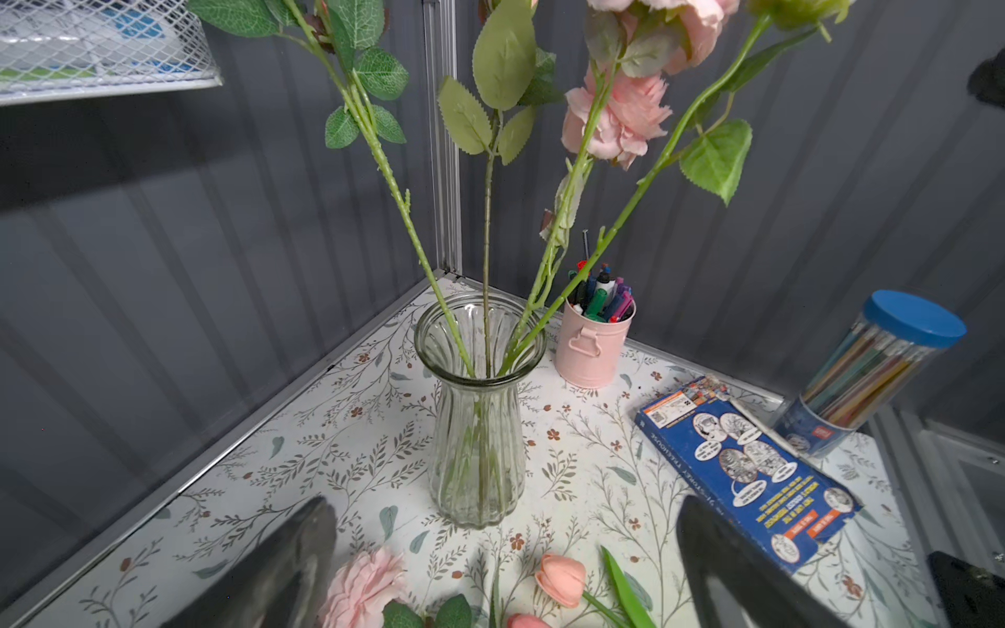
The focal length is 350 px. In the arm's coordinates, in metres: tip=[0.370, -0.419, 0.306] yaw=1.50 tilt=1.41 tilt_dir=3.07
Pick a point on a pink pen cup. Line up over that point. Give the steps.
Pink pen cup: pixel (588, 351)
Going straight down, the gripper lands: below the picture
Gap right in the picture ≈ 0.117 m
Gap up in the picture ≈ 0.299 m
Picture right, in the arm's axes = (cos(yaw), sin(yaw)) = (cos(1.50), sin(1.50)) = (0.071, 0.997)
Picture up, in the arm's axes = (-sin(yaw), cos(yaw)) = (-0.997, 0.071)
Move = gap right * picture right + gap up * picture up = 0.117 * (0.071, 0.997) + 0.299 * (-0.997, 0.071) = (-0.290, 0.138) m
Target = tip + move = (0.370, -0.419) + (-0.290, 0.138) = (0.080, -0.281) m
Length of the move = sqrt((-0.290)^2 + 0.138^2) = 0.321 m
Lined up before the move (within 0.02 m)? 0.321 >= 0.02, so no
